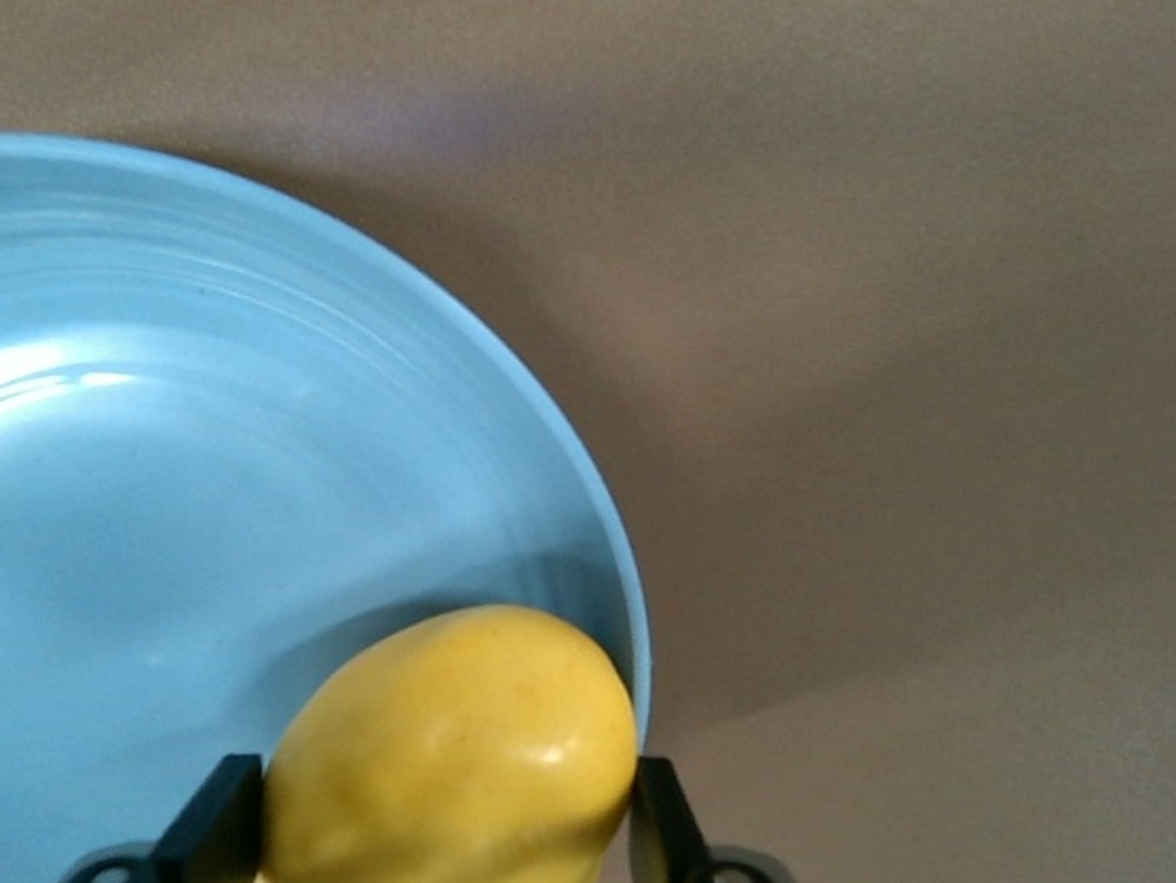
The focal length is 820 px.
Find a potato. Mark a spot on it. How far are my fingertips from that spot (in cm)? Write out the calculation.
Where the fingertips would meet: at (452, 791), depth ≈ 16.4 cm
Potato: at (446, 797), depth ≈ 13.2 cm
Ahead = object depth − fingertip depth = 13.2 − 16.4 = -3.2 cm
Right of the fingertips ≈ 0.1 cm
Down from the fingertips ≈ -1.1 cm
Distance = √(ahead² + right² + down²) = √((-3.2)² + 0.1² + (-1.1)²) = 3.4 cm
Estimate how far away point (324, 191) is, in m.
0.14
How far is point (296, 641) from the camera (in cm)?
17.0
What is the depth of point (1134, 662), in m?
0.19
